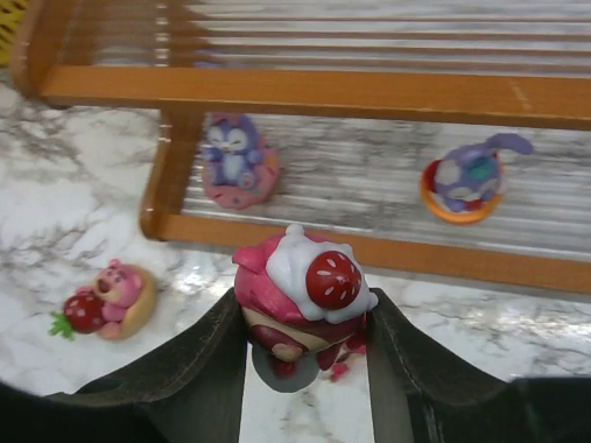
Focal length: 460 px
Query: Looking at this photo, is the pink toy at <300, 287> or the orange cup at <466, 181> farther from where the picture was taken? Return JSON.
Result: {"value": "orange cup"}
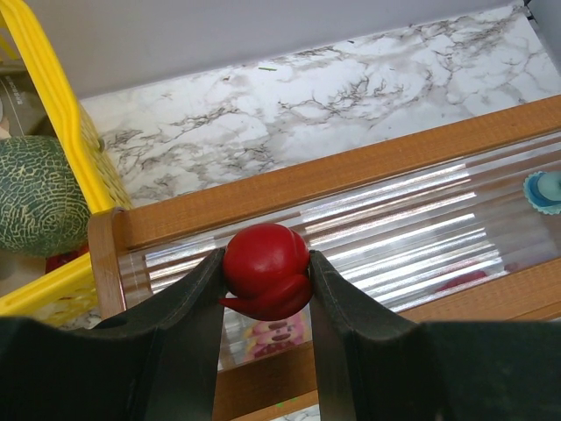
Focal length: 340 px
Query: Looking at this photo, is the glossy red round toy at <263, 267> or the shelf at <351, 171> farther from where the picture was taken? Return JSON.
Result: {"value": "shelf"}
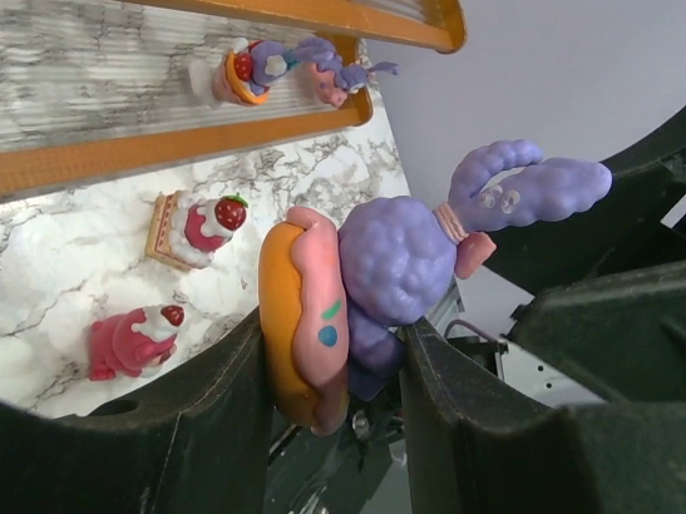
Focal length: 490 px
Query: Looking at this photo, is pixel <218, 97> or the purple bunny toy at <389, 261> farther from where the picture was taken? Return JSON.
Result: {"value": "pixel <218, 97>"}
